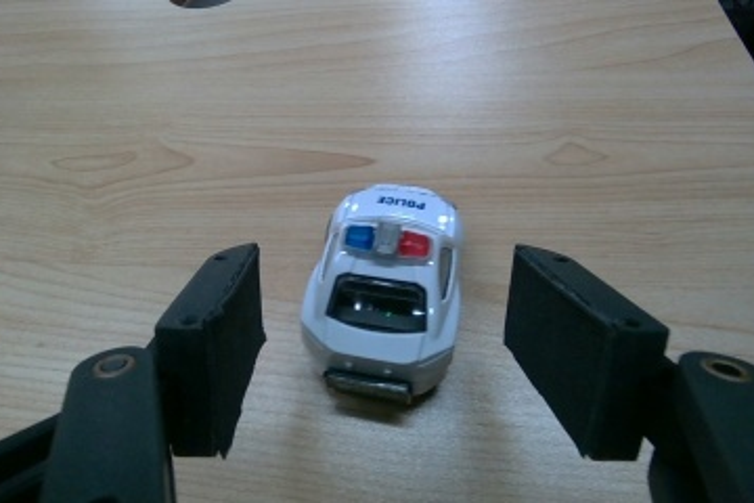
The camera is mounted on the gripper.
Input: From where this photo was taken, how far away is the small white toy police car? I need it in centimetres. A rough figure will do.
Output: 11 centimeters.
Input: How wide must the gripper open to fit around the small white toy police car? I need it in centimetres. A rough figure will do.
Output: 4 centimeters.
